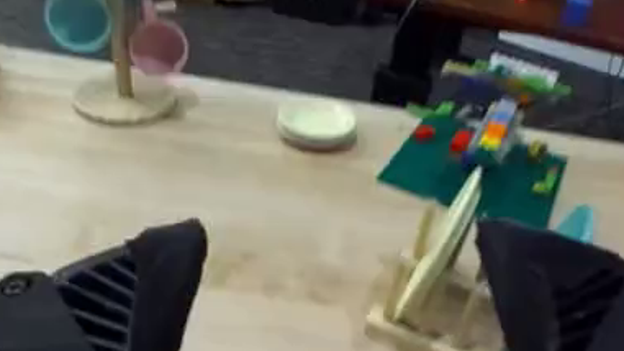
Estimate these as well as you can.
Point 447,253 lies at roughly 13.7 in from the camera.
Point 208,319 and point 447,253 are 6.8 in apart.
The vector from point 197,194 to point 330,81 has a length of 87.3 in.
